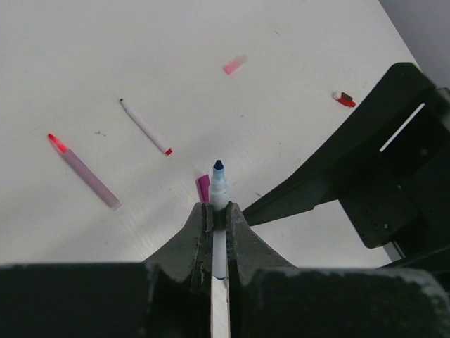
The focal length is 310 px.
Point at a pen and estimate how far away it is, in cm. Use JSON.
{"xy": [78, 165], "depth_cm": 32.4}
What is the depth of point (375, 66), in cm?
56.5
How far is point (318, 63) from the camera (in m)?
0.506
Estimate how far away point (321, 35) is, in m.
0.523
